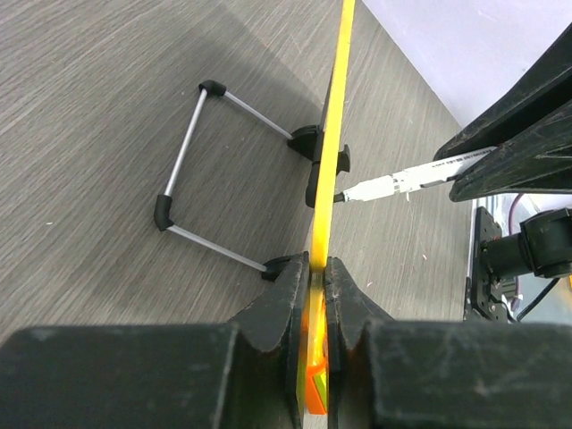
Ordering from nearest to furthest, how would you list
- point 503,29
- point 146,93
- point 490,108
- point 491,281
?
point 490,108
point 146,93
point 491,281
point 503,29

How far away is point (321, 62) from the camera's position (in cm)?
48.8

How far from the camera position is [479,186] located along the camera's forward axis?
6.16 inches

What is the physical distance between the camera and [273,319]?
0.274ft

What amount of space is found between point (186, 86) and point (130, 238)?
0.148m

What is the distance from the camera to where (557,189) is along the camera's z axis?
165 millimetres

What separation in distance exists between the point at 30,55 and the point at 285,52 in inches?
10.12

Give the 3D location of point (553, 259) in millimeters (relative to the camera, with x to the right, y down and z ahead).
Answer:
(353, 60, 475)

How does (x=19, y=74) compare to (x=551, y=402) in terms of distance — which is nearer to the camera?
(x=551, y=402)

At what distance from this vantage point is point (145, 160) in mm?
299

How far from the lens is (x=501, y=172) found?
0.491ft

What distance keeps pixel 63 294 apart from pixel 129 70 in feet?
0.589

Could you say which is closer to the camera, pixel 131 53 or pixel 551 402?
pixel 551 402

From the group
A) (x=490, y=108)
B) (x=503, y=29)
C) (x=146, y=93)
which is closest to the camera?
(x=490, y=108)

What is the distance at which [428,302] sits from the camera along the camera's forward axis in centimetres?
46.0

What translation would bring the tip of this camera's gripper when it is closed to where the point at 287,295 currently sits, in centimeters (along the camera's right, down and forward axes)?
(-1.1, 0.2, -5.0)

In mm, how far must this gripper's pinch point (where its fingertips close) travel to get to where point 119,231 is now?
173

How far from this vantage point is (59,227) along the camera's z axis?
9.82 inches

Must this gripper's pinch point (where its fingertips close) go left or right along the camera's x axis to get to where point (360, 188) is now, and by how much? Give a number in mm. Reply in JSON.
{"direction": "right", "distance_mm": 19}

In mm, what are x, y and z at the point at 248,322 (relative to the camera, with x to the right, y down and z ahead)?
(-8, 23, 83)

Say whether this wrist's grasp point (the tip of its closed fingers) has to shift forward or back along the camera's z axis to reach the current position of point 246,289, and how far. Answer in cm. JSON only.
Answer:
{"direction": "forward", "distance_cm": 16.5}

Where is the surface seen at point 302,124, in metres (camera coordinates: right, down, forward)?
(0.019, -0.099, 0.426)

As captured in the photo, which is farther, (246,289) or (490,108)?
(246,289)

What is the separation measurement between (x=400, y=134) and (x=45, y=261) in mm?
469

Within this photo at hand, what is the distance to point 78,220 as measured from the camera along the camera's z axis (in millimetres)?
257

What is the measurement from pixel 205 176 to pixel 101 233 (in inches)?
3.68

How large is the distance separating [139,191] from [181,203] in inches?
1.24
